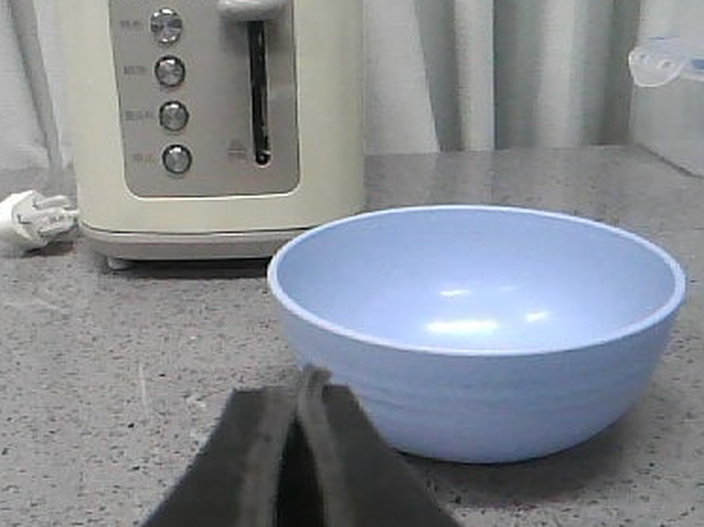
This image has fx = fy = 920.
### Would point 34,134 be more than 100 cm from the camera in this shot? (yes/no)
No

### Give me the depth of point 659,345.
27.8 cm

### Where along the depth axis is point 548,125, counting from the camera?
72.3 cm

### Point 337,91 to point 659,345, how far?
21.3 cm

### What distance is point 424,14 from the camera at?
68.1 cm

### I want to know how far point 337,91 is from the camera.
43.6 cm

